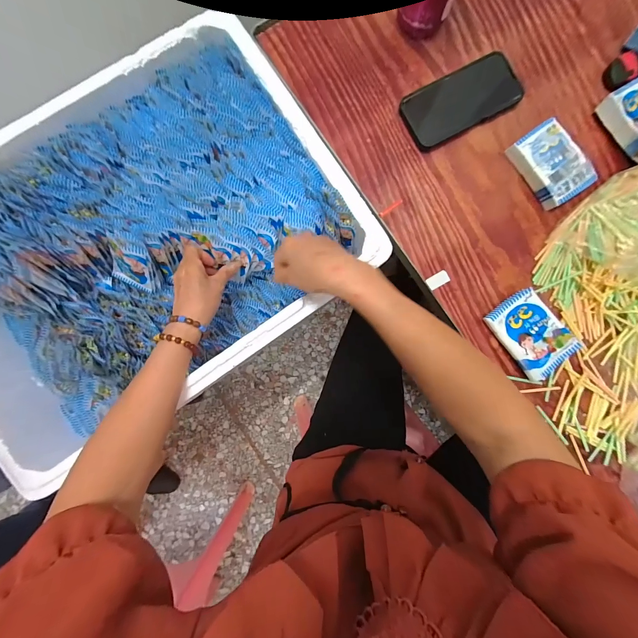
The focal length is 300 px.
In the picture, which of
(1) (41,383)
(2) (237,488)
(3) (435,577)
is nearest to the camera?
(3) (435,577)

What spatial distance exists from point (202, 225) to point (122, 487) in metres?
0.330

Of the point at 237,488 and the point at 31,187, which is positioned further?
the point at 237,488

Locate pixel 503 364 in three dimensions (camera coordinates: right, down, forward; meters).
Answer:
(0.255, 0.062, 0.408)

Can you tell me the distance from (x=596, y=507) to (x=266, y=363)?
2.928ft

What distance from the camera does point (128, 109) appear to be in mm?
418

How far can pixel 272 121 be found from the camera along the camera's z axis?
409 millimetres

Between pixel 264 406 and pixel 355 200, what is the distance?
79.1 centimetres

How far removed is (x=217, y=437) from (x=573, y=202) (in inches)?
41.95

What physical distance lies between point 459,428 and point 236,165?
43.4 cm

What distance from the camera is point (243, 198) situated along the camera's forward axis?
0.424 meters

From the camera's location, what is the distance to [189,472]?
0.984 metres

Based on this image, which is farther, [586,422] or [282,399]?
[282,399]

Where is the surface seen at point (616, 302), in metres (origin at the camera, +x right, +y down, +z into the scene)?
(0.398, -0.022, 0.395)

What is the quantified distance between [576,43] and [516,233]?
0.299 meters

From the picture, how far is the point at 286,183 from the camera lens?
0.420 meters

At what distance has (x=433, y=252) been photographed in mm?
412

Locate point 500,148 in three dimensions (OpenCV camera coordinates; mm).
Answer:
(257, -242, 419)

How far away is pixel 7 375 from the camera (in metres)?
0.413

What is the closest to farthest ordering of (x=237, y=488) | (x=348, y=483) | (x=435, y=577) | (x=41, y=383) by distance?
(x=435, y=577) → (x=348, y=483) → (x=41, y=383) → (x=237, y=488)

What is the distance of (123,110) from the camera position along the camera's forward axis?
416 mm

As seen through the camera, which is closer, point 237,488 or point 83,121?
point 83,121

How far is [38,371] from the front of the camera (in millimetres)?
458
